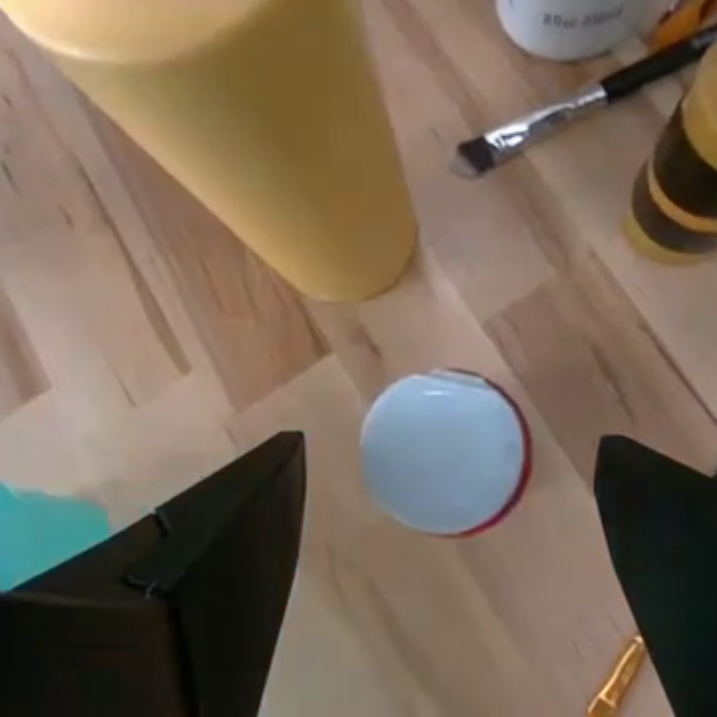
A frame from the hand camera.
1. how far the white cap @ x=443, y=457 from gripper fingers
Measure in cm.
1.9 cm
